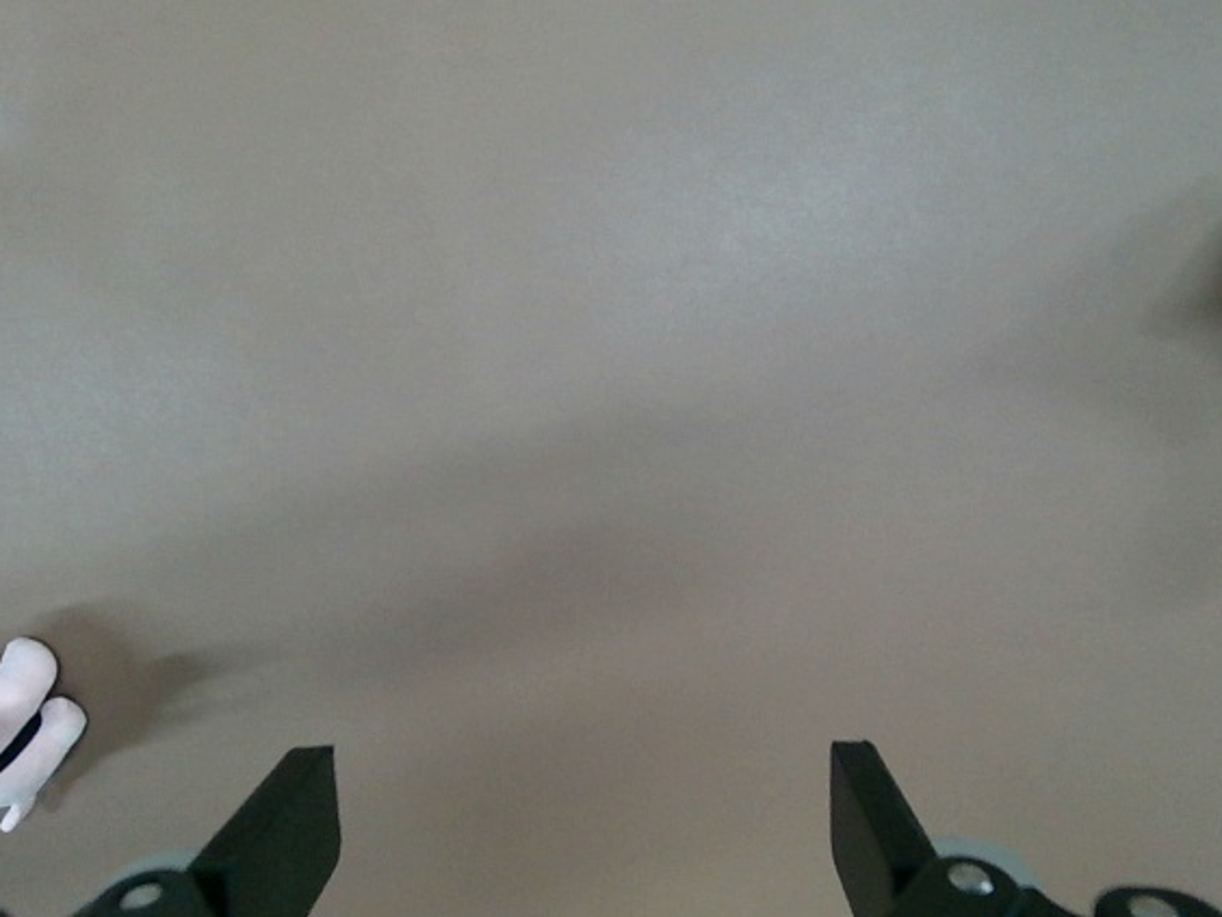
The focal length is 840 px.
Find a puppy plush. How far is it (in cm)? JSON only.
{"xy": [3, 729], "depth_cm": 59.2}
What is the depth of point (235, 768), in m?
0.670
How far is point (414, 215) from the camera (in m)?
0.591
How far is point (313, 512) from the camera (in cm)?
63.2
